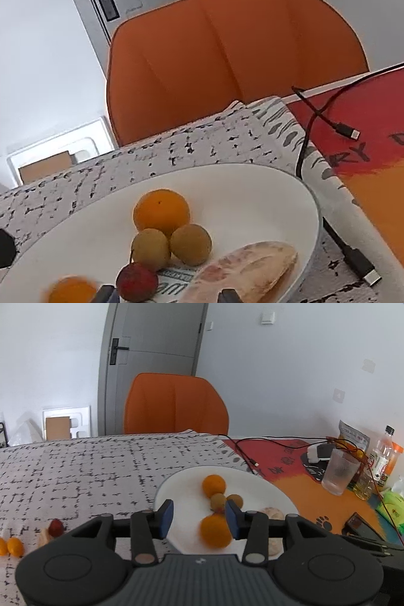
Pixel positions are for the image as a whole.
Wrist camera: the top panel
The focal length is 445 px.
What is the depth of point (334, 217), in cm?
26.7
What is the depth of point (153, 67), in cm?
77.4
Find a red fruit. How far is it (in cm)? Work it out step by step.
Pixel: (136, 282)
Edges: (128, 301), (145, 266)
Size in pixels = sqrt((145 - 128)^2 + (301 - 266)^2) = 39 px
Physical size ≈ 2.4 cm
Depth = focal length * physical size / size in pixels = 445 * 2.4 / 39 = 27.4 cm
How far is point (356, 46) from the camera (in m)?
0.72
